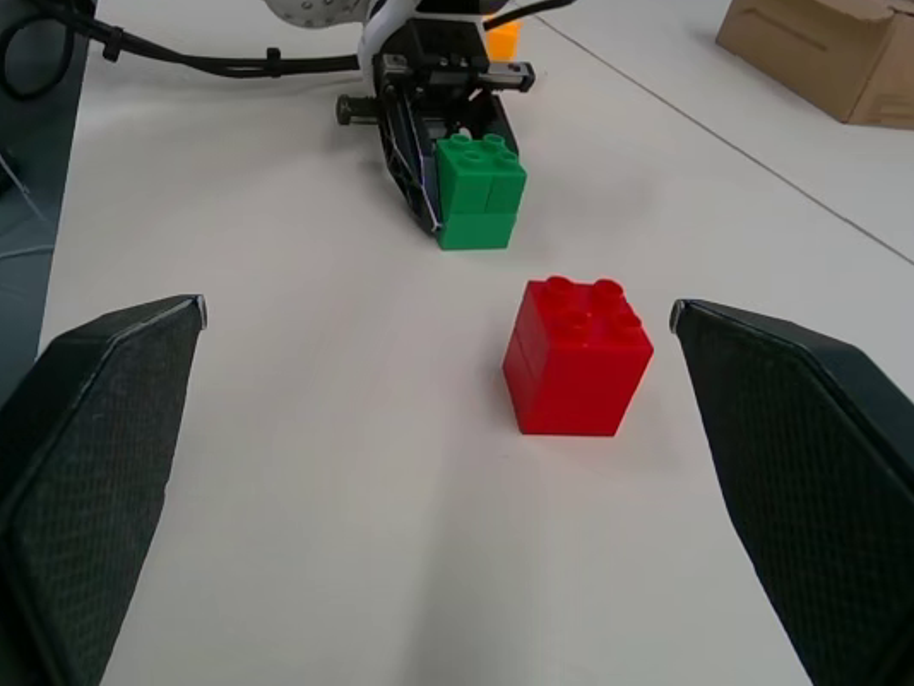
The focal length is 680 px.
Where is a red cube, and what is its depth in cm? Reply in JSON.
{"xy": [579, 353], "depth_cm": 18.8}
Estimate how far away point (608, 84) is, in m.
0.495
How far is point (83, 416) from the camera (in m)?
0.064
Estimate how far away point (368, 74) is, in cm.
32.0
